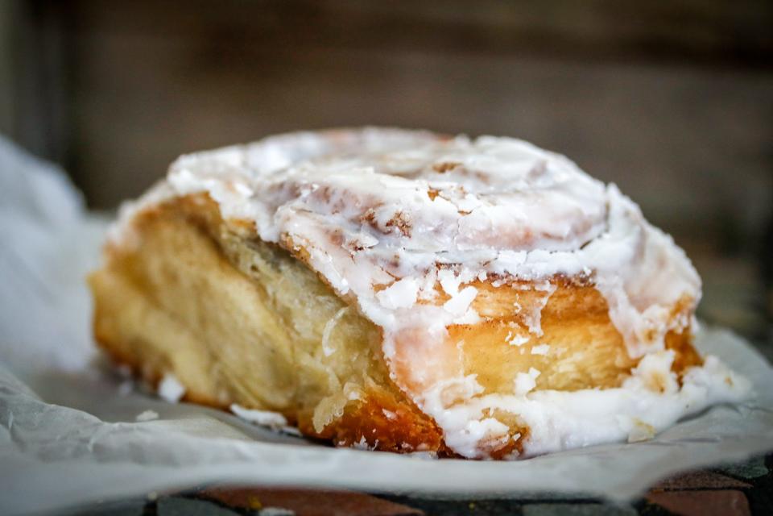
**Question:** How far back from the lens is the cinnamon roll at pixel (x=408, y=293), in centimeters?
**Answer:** Around 17.7 centimeters

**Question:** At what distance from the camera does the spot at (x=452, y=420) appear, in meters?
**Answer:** Around 0.177 meters

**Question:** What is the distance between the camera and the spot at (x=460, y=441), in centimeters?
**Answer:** Around 17.7 centimeters

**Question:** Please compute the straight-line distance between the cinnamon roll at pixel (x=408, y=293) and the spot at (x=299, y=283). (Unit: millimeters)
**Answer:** Around 23 millimeters

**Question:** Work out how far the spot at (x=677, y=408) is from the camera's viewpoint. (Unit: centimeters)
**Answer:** Around 19.0 centimeters

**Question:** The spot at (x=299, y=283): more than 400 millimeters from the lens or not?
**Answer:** No

